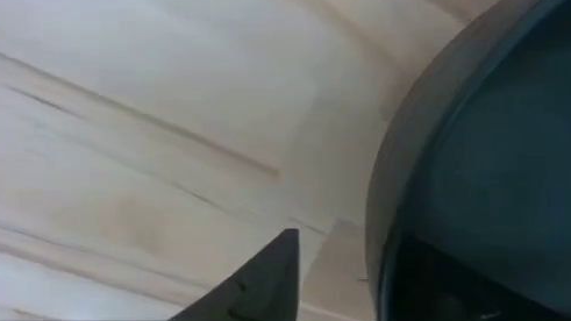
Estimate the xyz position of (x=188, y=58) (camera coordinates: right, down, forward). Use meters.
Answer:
(-0.032, -0.034, 0.131)

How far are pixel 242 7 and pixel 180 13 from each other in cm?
2.0

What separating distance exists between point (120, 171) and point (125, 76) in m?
0.03

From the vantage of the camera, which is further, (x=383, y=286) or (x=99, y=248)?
(x=99, y=248)

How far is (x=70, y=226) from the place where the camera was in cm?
14.6

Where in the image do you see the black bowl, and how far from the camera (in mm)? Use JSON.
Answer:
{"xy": [536, 175], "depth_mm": 142}

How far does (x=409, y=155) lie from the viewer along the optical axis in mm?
79

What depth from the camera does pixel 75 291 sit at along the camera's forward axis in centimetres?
15.4

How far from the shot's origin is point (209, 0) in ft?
0.42

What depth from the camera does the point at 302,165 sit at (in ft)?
0.48

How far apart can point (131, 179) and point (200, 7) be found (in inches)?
2.59

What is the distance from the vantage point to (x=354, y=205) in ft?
0.51

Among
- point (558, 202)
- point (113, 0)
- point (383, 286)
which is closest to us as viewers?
point (383, 286)

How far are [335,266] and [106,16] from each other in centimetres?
12.7

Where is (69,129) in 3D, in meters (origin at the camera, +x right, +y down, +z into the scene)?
(-0.075, -0.011, 0.135)

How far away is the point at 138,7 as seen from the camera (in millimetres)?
125

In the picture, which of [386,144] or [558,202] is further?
[558,202]

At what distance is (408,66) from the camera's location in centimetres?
13.9
